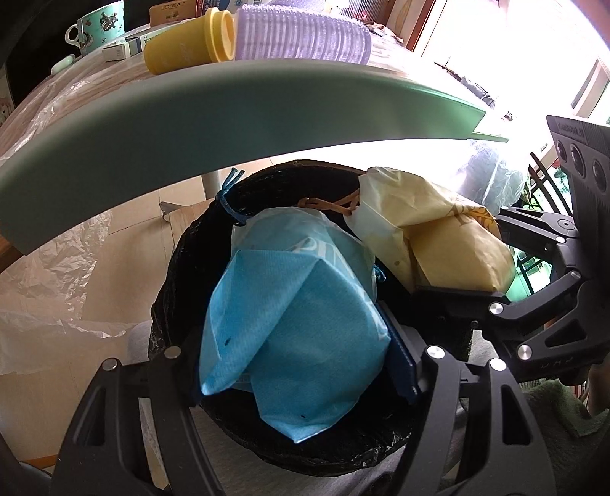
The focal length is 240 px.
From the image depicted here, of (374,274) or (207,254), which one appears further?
(207,254)

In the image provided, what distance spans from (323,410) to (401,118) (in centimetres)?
13.3

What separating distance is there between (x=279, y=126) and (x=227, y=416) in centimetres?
13.8

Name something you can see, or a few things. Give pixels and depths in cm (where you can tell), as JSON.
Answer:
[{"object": "purple hair roller", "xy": [300, 38]}, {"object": "yellow cup", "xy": [183, 41]}, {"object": "black bag", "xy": [183, 275], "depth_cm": 13.6}, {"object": "patterned mug", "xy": [95, 27]}, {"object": "blue fabric bag", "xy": [293, 336], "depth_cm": 7.9}, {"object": "yellow bag", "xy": [450, 244], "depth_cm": 10.7}]

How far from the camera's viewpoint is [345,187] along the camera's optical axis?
202 millimetres

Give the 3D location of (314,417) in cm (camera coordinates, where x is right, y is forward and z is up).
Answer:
(0.4, 7.2, -6.3)

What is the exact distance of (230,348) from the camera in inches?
2.81

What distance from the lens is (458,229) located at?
0.11 meters

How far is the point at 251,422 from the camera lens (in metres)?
0.10

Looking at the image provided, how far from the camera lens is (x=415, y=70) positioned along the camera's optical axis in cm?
17.0

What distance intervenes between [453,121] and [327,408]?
6.86 inches

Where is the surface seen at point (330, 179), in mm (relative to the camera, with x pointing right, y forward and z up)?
(24, 197, 61)

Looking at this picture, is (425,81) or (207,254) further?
(207,254)

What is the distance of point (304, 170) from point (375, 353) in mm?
155

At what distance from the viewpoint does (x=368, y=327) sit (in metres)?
0.08

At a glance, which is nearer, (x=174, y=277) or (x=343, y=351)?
(x=343, y=351)

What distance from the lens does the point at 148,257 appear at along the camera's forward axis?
29.98 inches

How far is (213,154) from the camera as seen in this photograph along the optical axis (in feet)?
0.23
